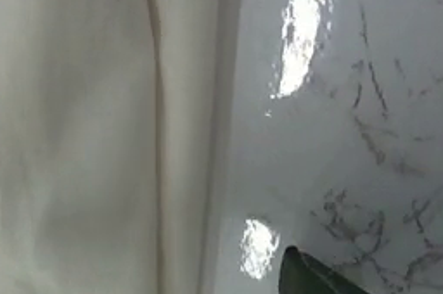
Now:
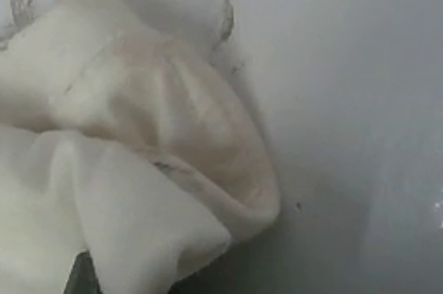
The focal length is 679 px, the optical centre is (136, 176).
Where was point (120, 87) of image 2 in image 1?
out of view
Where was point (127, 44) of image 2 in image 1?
out of view
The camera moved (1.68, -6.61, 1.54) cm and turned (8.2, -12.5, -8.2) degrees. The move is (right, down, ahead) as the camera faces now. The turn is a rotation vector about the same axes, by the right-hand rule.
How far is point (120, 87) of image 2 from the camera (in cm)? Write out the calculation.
Match in image 1: out of view, so can't triangulate
Estimated depth ≈ 14.5 cm
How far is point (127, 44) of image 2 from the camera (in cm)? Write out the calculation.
Match in image 1: out of view, so can't triangulate
Estimated depth ≈ 14.5 cm
